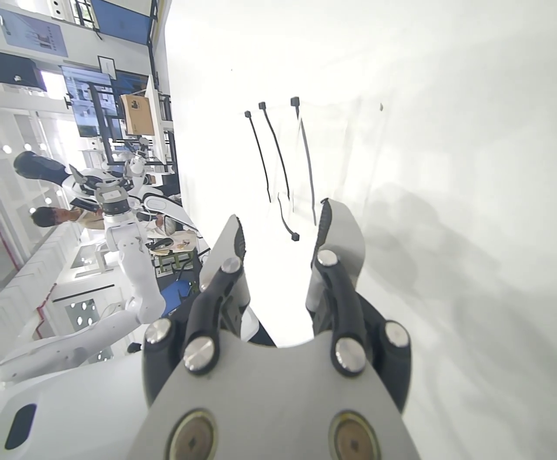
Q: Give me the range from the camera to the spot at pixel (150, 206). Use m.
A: about 1.809 metres
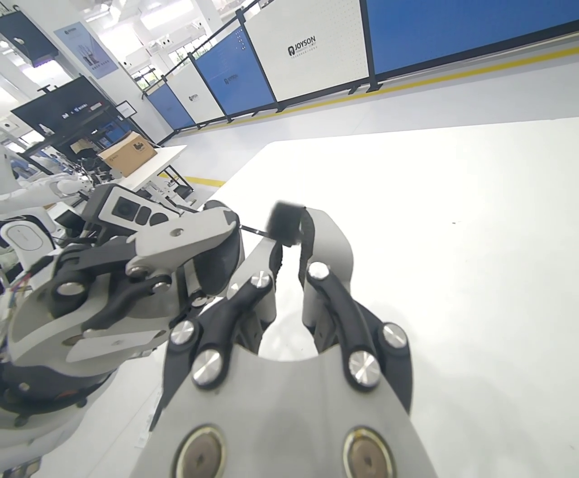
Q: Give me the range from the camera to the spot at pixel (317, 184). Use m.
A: about 0.420 metres
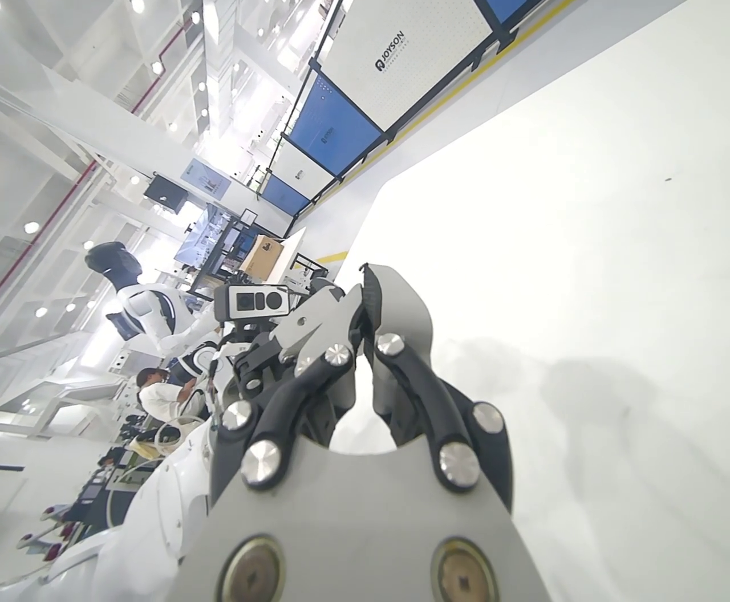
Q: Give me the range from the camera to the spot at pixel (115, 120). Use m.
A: about 3.982 metres
